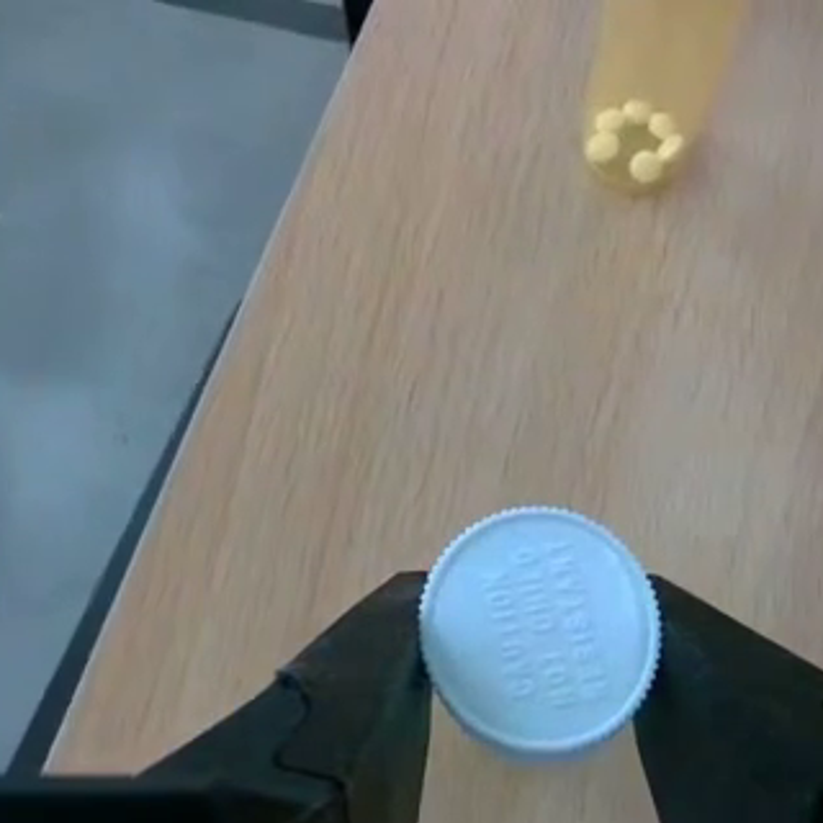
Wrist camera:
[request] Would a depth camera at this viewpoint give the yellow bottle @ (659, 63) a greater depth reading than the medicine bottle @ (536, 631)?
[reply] Yes
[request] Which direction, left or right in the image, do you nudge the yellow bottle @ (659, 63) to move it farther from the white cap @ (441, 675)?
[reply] Right
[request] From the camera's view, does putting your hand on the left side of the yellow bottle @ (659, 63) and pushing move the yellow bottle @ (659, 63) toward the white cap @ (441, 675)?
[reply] No
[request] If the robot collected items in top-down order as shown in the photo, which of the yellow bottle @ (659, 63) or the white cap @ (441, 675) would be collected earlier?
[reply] The yellow bottle
